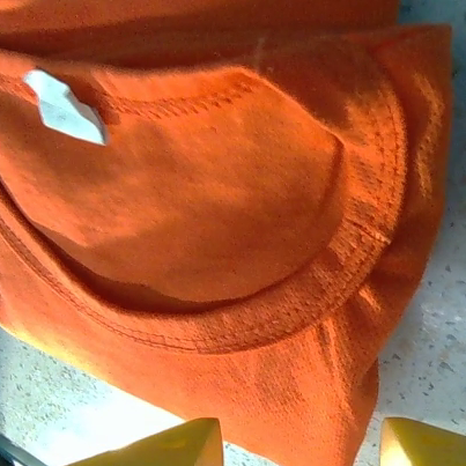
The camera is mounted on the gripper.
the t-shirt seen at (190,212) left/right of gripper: left
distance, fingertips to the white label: 4.1 in
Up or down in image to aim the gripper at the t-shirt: up
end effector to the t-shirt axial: 1.9 in
